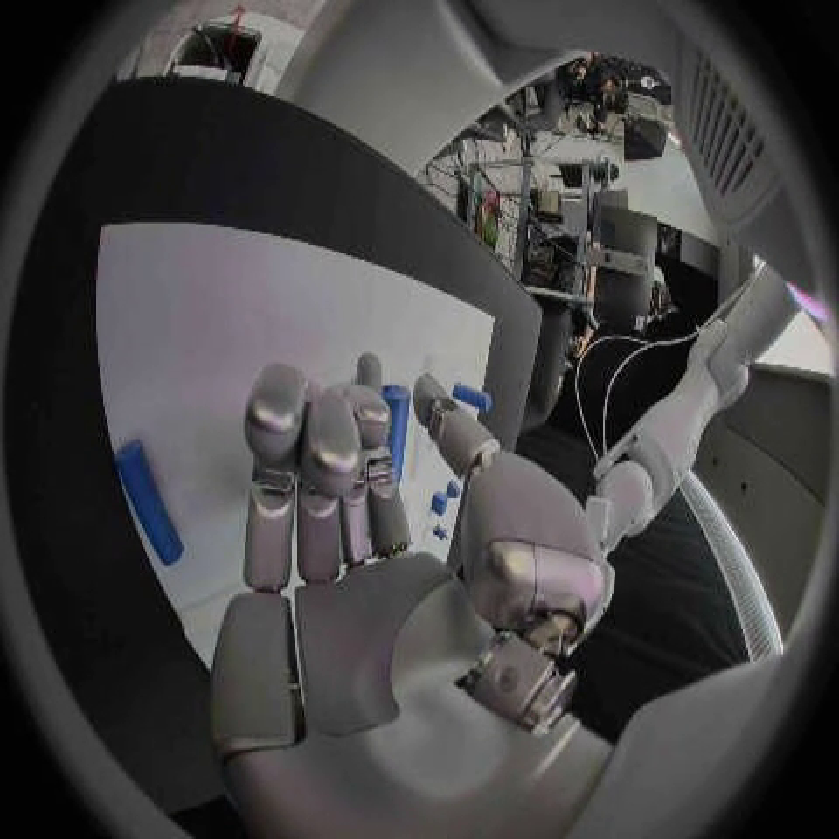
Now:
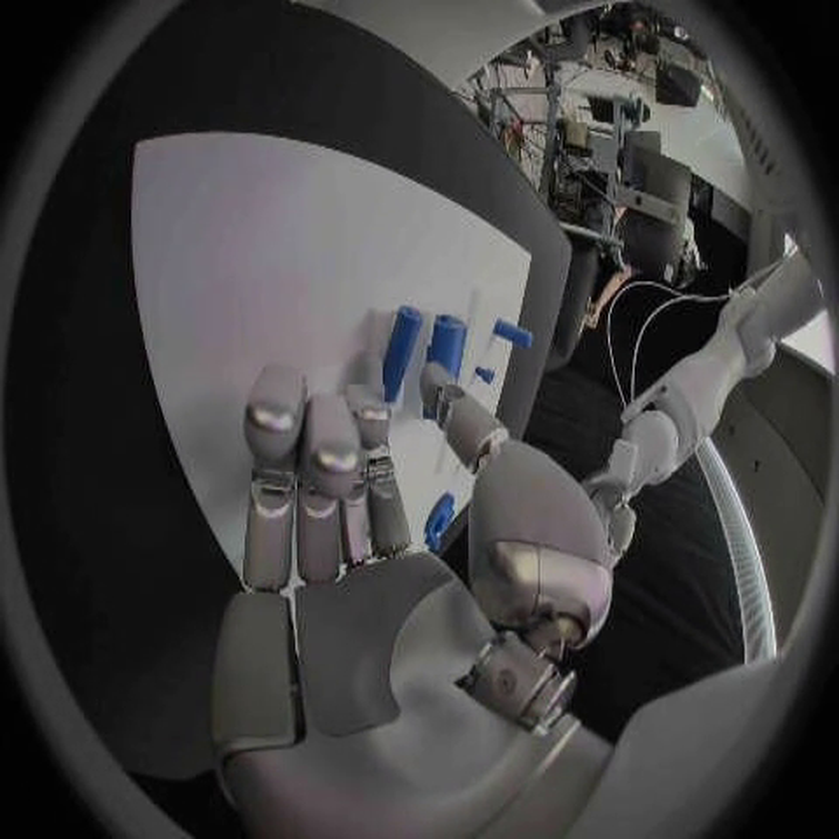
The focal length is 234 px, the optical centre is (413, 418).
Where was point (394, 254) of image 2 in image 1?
[349, 328]
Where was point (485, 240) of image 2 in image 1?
[444, 311]
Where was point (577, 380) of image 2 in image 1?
[557, 436]
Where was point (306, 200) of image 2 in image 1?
[268, 279]
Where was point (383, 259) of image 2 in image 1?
[339, 333]
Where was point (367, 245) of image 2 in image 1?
[323, 321]
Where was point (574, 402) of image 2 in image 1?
[554, 459]
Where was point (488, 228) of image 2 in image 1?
[447, 299]
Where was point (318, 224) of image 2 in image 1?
[278, 302]
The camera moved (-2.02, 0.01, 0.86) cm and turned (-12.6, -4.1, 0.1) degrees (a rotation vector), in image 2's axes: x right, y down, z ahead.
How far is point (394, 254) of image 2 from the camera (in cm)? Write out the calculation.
In image 1: (349, 328)
Lens distortion: too large to triangulate
Depth by eye: about 12.5 cm
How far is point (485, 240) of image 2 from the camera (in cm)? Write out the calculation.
In image 1: (444, 311)
Lens distortion: too large to triangulate
Depth by eye: about 18.4 cm
